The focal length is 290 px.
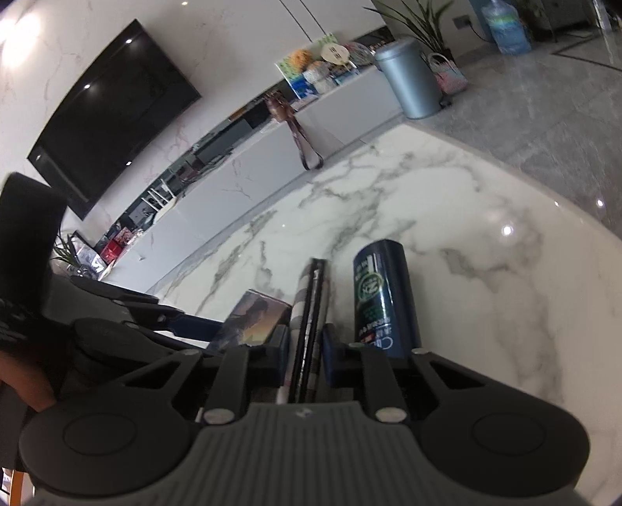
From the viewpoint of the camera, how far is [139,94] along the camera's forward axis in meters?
1.23

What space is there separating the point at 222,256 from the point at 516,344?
373 millimetres

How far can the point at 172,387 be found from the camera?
6.3 centimetres

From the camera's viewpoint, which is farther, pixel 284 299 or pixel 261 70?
pixel 261 70

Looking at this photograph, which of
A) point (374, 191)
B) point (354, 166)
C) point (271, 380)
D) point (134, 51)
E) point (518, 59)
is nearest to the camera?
point (271, 380)

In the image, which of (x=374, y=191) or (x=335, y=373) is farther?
(x=374, y=191)

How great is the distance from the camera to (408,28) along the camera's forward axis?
4.256 feet

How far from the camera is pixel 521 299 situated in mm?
139

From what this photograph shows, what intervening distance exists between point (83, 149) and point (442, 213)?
192.4 centimetres

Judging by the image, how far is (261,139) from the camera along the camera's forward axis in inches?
55.40

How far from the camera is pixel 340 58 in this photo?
4.413 ft

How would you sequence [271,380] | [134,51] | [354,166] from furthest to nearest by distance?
1. [134,51]
2. [354,166]
3. [271,380]

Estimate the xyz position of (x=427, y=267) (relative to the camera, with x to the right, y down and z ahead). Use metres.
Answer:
(0.084, 0.010, 0.198)

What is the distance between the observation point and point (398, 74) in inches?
44.99

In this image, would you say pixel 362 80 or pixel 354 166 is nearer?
pixel 354 166

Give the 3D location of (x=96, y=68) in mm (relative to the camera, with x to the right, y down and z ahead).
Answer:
(-1197, -1055, 1054)

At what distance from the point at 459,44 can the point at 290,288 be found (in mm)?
2113

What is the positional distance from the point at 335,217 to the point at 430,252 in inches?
4.99

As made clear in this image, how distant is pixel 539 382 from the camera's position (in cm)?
10.3

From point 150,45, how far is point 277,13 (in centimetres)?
71.1

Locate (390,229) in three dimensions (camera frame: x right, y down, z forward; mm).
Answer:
(69, -20, 248)

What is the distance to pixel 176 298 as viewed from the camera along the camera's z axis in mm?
407

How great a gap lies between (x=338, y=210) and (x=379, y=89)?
1351mm
